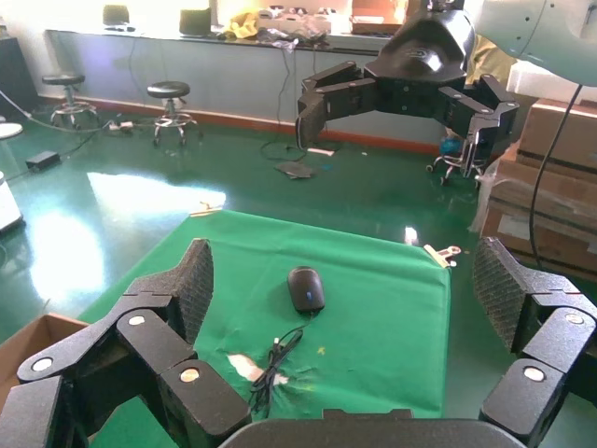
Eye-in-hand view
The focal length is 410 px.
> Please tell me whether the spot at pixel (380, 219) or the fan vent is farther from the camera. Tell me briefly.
The camera can't see the fan vent from here.
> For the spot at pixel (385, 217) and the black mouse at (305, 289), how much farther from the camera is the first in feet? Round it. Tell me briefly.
I'd say 5 ft.
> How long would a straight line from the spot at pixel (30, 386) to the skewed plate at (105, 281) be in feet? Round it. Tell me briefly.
I don't see the skewed plate anywhere in the frame.
